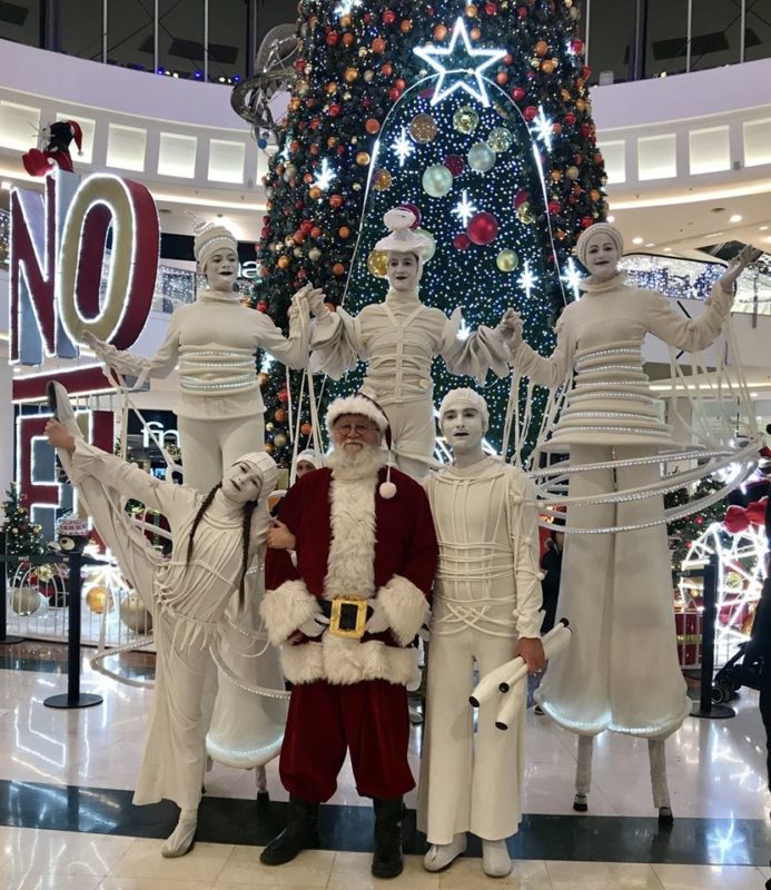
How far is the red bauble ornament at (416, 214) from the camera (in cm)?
560.7
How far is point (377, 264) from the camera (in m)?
5.516
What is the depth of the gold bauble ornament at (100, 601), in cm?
727.0
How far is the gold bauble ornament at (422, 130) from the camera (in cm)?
557.4
